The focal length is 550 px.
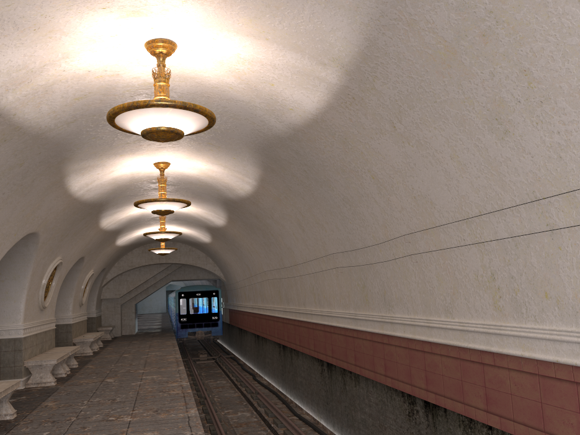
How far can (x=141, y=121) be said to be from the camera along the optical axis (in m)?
4.92

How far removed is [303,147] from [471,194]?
2.77m

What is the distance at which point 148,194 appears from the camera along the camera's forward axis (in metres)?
12.7

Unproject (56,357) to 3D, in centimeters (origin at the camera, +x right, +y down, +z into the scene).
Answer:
(-474, 285, 1114)

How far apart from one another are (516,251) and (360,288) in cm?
384

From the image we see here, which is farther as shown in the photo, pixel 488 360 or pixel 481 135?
pixel 488 360

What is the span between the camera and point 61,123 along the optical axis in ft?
21.5

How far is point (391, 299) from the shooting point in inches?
279

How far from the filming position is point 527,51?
11.3 feet

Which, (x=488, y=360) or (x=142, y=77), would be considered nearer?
(x=488, y=360)

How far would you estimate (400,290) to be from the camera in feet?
22.3

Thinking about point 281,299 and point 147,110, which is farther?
point 281,299

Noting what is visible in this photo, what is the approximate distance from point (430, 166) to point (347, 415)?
564 cm

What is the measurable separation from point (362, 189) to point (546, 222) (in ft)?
9.40

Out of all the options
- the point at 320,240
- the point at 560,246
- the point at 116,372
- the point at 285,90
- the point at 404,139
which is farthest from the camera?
the point at 116,372

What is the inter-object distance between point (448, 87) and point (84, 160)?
598cm

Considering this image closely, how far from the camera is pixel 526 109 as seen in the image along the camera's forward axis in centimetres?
375

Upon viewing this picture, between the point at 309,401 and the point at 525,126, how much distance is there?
362 inches

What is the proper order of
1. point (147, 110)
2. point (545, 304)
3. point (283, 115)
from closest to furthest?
point (545, 304), point (147, 110), point (283, 115)

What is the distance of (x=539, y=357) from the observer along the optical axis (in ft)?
14.2

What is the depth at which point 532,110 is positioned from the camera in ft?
12.2

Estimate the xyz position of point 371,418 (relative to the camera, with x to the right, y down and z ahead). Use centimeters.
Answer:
(121, 300, 823)

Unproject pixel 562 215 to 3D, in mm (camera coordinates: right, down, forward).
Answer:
(1919, -18, 3897)
